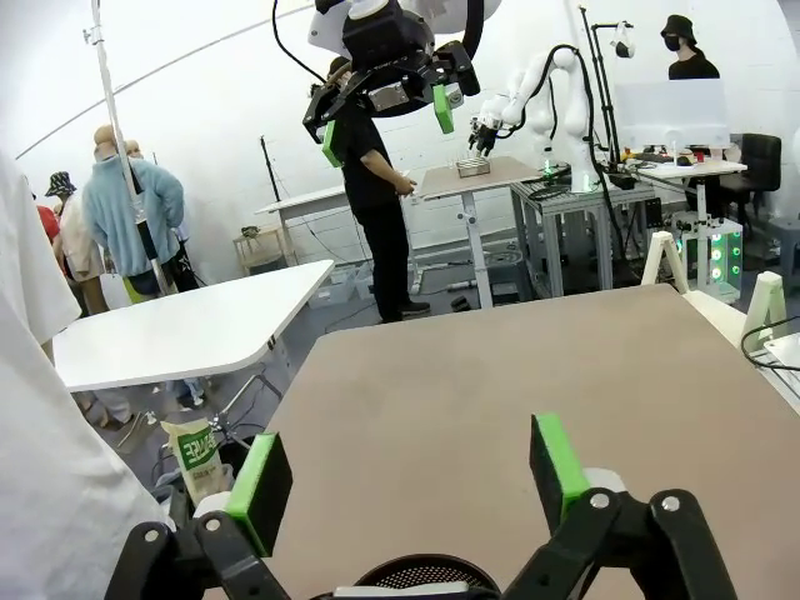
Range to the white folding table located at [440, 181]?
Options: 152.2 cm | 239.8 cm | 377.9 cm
239.8 cm
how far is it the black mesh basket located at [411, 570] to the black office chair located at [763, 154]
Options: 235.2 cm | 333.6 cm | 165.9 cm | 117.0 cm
333.6 cm
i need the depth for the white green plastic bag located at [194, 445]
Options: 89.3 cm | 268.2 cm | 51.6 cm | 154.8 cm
154.8 cm
